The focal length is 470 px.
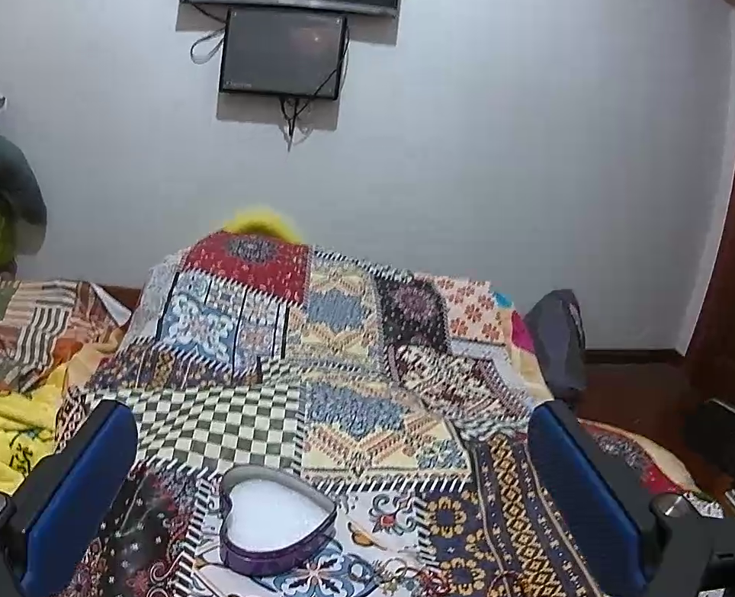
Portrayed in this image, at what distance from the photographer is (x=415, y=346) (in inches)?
34.04

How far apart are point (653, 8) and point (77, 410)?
7.602ft

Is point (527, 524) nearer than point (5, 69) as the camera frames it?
Yes

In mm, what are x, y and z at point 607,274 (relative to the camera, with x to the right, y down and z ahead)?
(1063, -92, 1881)

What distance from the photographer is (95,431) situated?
0.300ft

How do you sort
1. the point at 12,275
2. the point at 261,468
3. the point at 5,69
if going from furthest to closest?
the point at 12,275 → the point at 5,69 → the point at 261,468

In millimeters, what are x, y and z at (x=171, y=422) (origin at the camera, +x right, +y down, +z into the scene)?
(-207, 135, 457)

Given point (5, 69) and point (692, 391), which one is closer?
point (5, 69)

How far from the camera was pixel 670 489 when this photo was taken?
1.356 ft

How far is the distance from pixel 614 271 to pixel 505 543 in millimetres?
1803

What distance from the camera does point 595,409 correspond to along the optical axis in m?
1.705

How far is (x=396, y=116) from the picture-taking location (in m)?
1.541

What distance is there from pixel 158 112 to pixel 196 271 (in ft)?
3.108

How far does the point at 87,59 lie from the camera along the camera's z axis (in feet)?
4.277

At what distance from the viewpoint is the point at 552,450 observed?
0.341 feet

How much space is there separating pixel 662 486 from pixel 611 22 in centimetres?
180.0

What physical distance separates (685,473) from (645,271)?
1.718 meters

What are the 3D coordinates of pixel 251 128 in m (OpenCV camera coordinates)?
(-0.392, -0.582, 1.498)

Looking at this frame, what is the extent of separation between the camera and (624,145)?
1.664m

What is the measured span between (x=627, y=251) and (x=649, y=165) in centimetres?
39.4

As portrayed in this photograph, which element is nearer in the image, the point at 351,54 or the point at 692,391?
the point at 351,54

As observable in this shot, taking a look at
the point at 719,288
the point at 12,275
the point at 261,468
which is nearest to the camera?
the point at 261,468

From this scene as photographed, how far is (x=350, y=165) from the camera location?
159.0 centimetres
